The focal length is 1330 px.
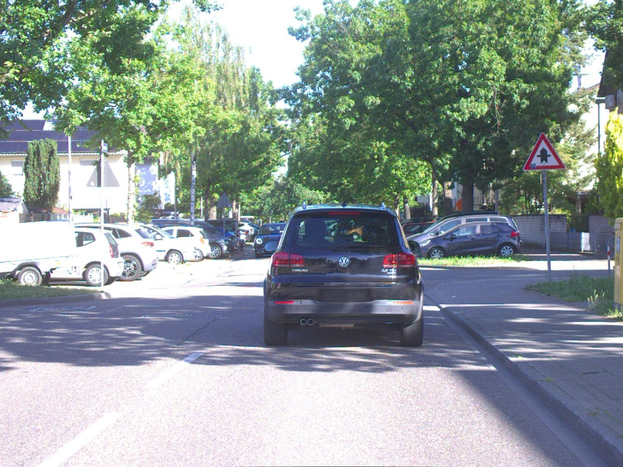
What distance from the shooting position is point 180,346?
602 inches

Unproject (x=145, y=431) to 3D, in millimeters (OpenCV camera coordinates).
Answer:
(-1143, 1354, 9209)

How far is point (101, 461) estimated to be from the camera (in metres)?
8.11

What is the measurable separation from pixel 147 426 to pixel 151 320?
10.1 meters

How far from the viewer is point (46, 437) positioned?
9.01m

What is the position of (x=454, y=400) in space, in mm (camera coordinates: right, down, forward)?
(1168, 1353, 10889)

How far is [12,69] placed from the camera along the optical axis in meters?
25.1

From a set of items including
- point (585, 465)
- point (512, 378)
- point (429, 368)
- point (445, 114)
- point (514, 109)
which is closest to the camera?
point (585, 465)

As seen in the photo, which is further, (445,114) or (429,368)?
(445,114)

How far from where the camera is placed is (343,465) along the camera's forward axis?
8.01 meters

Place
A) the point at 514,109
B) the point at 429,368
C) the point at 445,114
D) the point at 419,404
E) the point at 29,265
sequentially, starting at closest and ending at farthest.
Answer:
the point at 419,404 < the point at 429,368 < the point at 29,265 < the point at 514,109 < the point at 445,114

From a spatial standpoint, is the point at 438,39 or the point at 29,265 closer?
the point at 29,265

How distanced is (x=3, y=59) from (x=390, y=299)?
12764mm

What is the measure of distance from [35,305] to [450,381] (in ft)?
44.1

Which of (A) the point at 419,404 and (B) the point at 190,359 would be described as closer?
(A) the point at 419,404

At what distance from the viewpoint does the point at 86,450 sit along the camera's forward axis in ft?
27.6

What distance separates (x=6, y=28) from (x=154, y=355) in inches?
515

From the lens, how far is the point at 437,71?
54558mm

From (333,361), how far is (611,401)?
4291mm

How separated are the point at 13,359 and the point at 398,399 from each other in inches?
215

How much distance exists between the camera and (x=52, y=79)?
28.0 metres

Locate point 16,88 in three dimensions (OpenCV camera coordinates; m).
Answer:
(-6.08, -2.97, 27.59)

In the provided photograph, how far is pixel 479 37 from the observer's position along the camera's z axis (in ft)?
167
